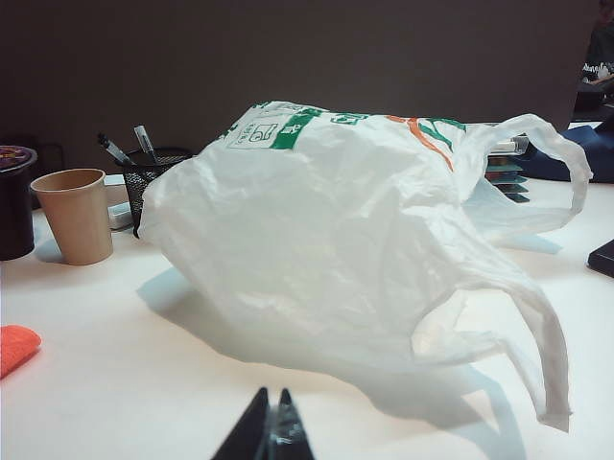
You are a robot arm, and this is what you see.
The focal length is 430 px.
Estimate the distance from the camera to the beige paper cup. Reply in plain English.
The distance from the camera to the beige paper cup comes out to 46.7 centimetres.
Check the length of the beige paper cup. Reply in plain English.
The overall length of the beige paper cup works out to 11.3 centimetres.
Estimate the distance that separates the bag at (365, 231) and the beige paper cup at (76, 216). Reply in plain English.
distance from the bag to the beige paper cup is roughly 33.5 centimetres
